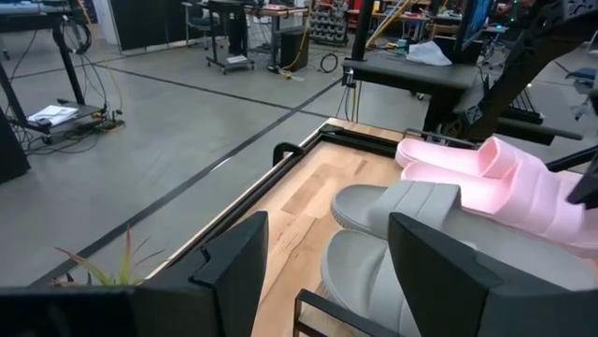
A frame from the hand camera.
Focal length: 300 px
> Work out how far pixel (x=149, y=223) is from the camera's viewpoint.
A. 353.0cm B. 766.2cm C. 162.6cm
C
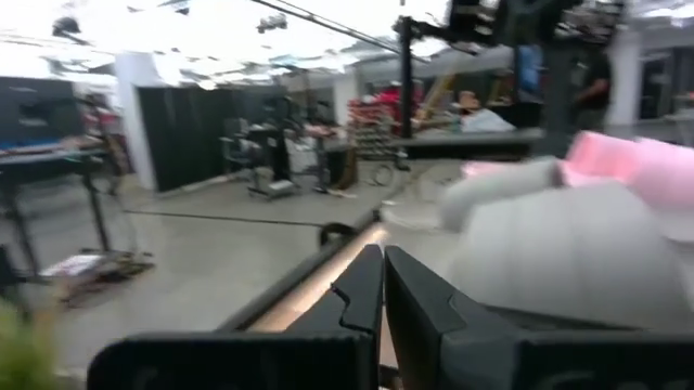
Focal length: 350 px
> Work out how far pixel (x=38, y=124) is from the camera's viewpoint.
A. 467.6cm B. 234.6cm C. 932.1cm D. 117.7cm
B
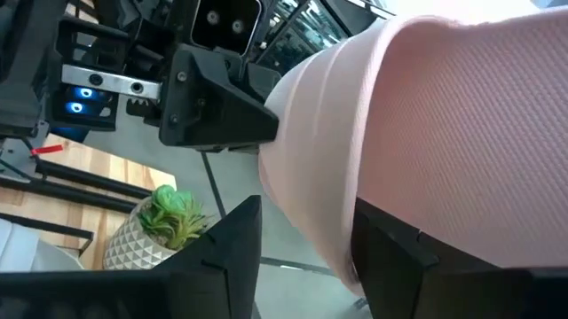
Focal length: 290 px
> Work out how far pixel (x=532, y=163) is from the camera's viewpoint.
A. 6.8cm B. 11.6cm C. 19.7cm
B
